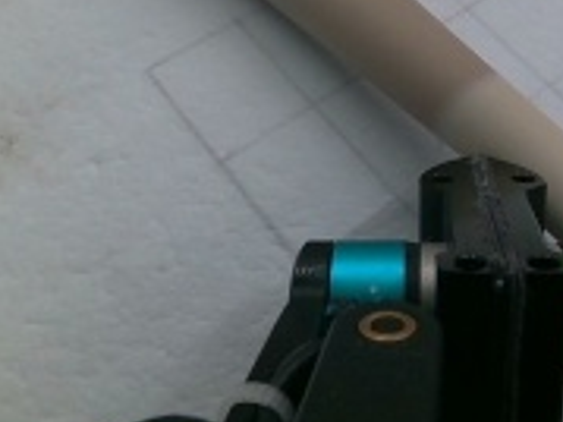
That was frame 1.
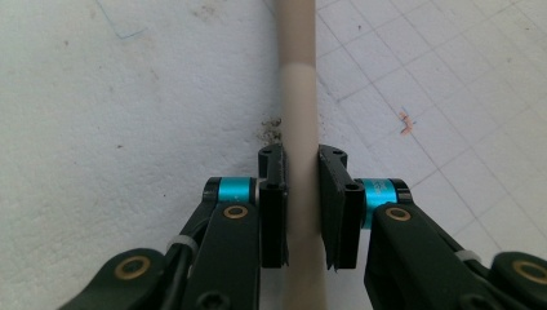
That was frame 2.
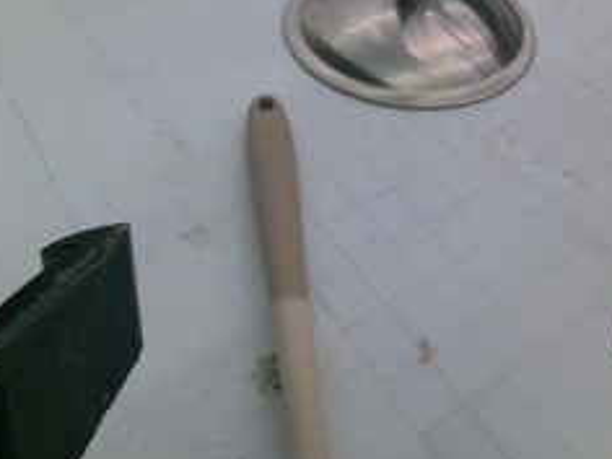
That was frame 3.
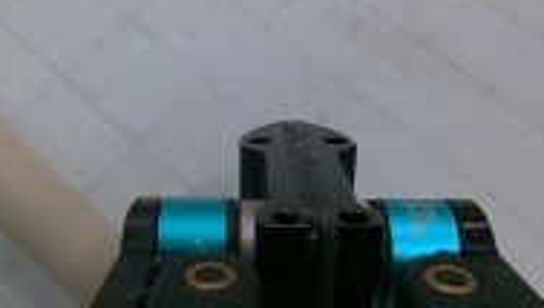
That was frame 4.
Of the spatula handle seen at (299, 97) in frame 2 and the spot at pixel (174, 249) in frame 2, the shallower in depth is the spot at pixel (174, 249) in frame 2.
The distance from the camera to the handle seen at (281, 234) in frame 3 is twenty-three centimetres.
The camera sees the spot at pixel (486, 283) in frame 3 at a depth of twenty-three centimetres.
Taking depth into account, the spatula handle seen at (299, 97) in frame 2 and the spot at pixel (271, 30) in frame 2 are six centimetres apart.
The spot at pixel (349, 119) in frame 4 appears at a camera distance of thirteen centimetres.
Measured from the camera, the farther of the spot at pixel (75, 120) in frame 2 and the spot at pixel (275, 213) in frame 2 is the spot at pixel (75, 120) in frame 2.
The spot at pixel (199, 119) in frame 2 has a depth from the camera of twelve centimetres.
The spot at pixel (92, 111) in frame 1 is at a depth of thirteen centimetres.
